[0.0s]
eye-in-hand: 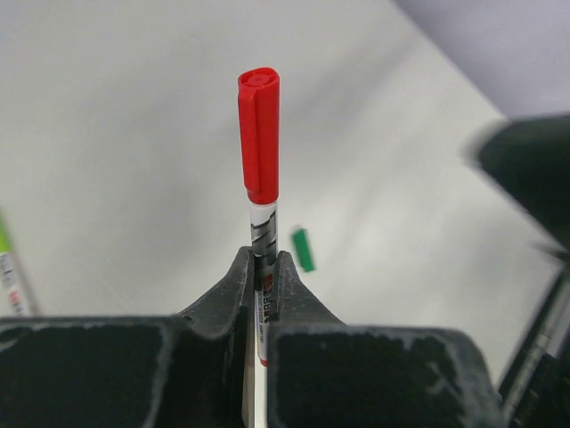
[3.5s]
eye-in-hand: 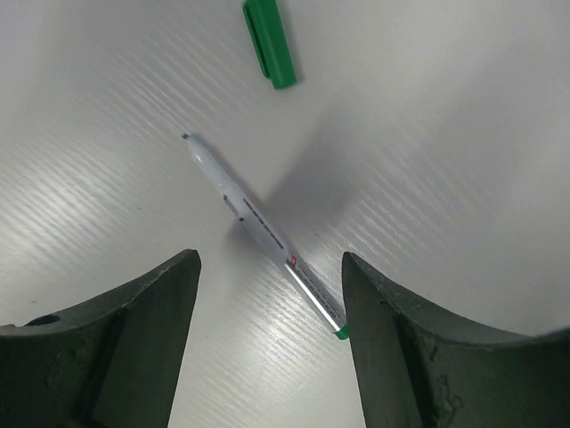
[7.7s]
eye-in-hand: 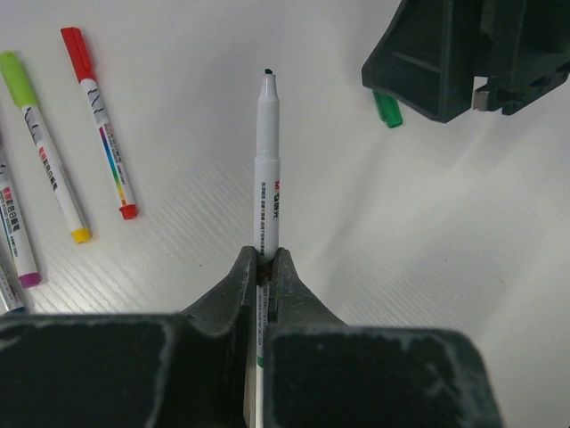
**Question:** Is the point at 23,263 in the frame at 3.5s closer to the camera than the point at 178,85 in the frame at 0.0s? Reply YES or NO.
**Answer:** YES.

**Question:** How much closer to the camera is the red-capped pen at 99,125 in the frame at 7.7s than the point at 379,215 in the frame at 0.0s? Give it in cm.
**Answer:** 14.2 cm.

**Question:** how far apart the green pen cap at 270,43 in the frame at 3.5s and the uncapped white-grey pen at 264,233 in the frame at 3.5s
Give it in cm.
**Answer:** ~8.5 cm.

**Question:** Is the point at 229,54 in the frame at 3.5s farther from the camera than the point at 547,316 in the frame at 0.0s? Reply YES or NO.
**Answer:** NO.

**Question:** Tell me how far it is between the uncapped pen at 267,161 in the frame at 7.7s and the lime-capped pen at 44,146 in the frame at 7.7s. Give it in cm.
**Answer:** ~18.7 cm.

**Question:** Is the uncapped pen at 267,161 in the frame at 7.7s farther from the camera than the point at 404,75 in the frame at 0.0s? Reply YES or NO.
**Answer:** NO.

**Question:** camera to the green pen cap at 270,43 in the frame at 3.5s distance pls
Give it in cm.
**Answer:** ~14.6 cm.

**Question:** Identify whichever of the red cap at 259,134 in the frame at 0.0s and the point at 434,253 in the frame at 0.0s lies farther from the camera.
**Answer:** The point at 434,253 in the frame at 0.0s.

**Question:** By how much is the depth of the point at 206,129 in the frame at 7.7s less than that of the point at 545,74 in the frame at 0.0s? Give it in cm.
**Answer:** 21.5 cm.

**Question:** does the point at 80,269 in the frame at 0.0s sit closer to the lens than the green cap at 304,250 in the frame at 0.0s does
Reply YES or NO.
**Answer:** YES.

